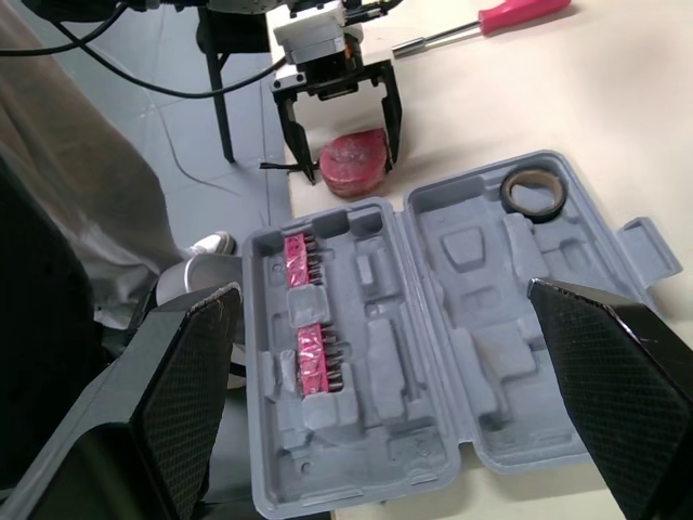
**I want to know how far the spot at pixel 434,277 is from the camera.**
It's about 11.3 in away.

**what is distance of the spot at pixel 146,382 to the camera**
Close to 2.4 in.

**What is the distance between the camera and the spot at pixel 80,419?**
The depth is 2.2 in.

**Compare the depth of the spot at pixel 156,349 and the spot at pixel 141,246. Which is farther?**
My answer is the spot at pixel 141,246.

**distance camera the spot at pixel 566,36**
Maybe 15.4 in.

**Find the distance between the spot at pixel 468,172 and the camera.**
Roughly 12.3 in from the viewpoint.

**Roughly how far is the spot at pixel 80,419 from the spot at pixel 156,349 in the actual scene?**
Best guess: 0.5 in.

